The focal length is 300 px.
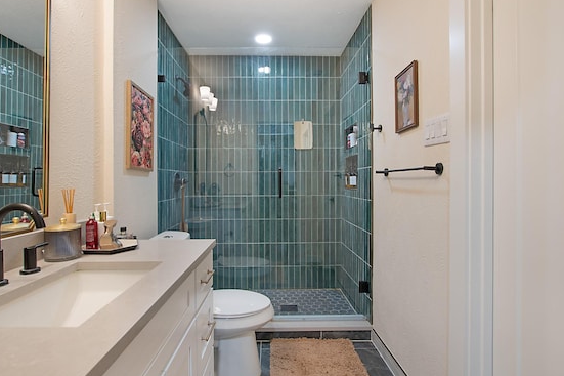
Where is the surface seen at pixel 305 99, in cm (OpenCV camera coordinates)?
(23, -89, 301)

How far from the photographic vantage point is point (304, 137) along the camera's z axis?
3.03 metres

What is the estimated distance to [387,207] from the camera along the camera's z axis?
1894 mm

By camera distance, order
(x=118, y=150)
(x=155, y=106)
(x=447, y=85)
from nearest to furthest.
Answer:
1. (x=447, y=85)
2. (x=118, y=150)
3. (x=155, y=106)

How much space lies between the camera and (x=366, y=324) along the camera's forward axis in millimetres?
2215

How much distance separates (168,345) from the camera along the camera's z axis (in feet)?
2.77

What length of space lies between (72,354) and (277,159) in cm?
261

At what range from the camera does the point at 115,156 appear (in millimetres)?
1472

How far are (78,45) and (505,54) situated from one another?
1.65 meters

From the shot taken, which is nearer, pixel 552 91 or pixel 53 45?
pixel 552 91

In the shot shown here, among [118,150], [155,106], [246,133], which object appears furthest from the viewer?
[246,133]

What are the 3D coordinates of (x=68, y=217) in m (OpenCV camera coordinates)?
(-0.81, 0.11, 1.13)

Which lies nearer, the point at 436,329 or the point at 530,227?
the point at 530,227

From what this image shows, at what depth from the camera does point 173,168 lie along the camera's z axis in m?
2.48

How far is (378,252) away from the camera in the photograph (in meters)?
2.09

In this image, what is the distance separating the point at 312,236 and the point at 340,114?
1253 millimetres

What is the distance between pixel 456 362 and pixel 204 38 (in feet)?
9.08

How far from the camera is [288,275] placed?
3.06 meters

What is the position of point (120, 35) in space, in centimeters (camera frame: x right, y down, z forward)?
(-83, -78, 149)

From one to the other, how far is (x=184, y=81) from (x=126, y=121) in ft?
4.20

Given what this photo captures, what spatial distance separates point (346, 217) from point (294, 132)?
0.97m

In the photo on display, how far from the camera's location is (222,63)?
2.93 m
